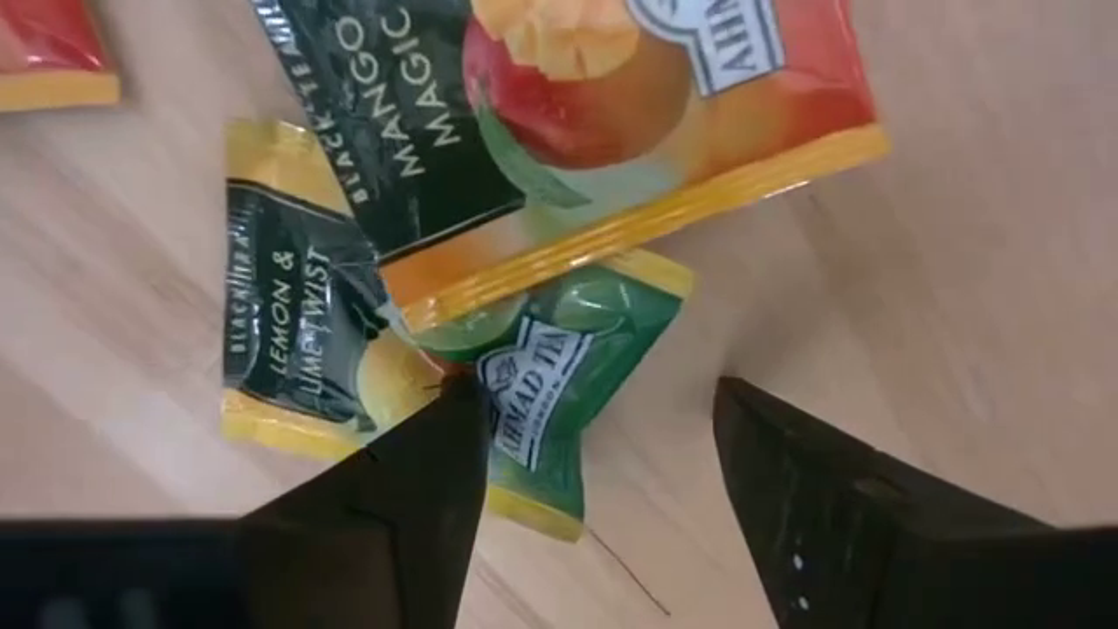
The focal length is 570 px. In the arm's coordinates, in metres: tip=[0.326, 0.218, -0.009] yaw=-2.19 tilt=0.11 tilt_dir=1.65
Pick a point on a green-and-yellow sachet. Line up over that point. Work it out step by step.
Green-and-yellow sachet: pixel (558, 388)
Where the gripper would land: (609, 405)
Offset right in the picture ≈ -0.009 m
Offset up in the picture ≈ 0.011 m
Picture right, in the arm's axes = (cos(yaw), sin(yaw)) = (cos(-2.19), sin(-2.19)) = (-0.580, -0.814)
Picture up, in the arm's axes = (-sin(yaw), cos(yaw)) = (0.814, -0.580)
Move = offset right × picture right + offset up × picture up = -0.009 × (-0.580, -0.814) + 0.011 × (0.814, -0.580) = (0.014, 0.001) m
Target = tip + move = (0.326, 0.218) + (0.014, 0.001) = (0.340, 0.219) m
Length of the move = √(0.014² + 0.001²) = 0.014 m
Already lined up (within 0.02 m)? 0.014 < 0.02, so yes
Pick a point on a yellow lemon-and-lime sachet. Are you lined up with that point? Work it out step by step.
Yellow lemon-and-lime sachet: pixel (287, 332)
Where the gripper would land: (609, 405)
Offset right in the picture ≈ -0.056 m
Offset up in the picture ≈ 0.018 m
Picture right, in the arm's axes = (cos(yaw), sin(yaw)) = (cos(-2.19), sin(-2.19)) = (-0.580, -0.814)
Picture up, in the arm's axes = (-sin(yaw), cos(yaw)) = (0.814, -0.580)
Move = offset right × picture right + offset up × picture up = -0.056 × (-0.580, -0.814) + 0.018 × (0.814, -0.580) = (0.047, 0.035) m
Target = tip + move = (0.326, 0.218) + (0.047, 0.035) = (0.373, 0.253) m
Length of the move = √(0.047² + 0.035²) = 0.059 m
Lined up (within 0.02 m)? 0.059 ≥ 0.02, so no
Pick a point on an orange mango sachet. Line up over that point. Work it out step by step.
Orange mango sachet: pixel (610, 121)
Where the gripper would land: (609, 405)
Offset right in the picture ≈ -0.002 m
Offset up in the picture ≈ 0.053 m
Picture right, in the arm's axes = (cos(yaw), sin(yaw)) = (cos(-2.19), sin(-2.19)) = (-0.580, -0.814)
Picture up, in the arm's axes = (-sin(yaw), cos(yaw)) = (0.814, -0.580)
Move = offset right × picture right + offset up × picture up = -0.002 × (-0.580, -0.814) + 0.053 × (0.814, -0.580) = (0.044, -0.029) m
Target = tip + move = (0.326, 0.218) + (0.044, -0.029) = (0.370, 0.189) m
Length of the move = √(0.044² + (-0.029)²) = 0.053 m
Already lined up (within 0.02 m)? 0.053 ≥ 0.02, so no
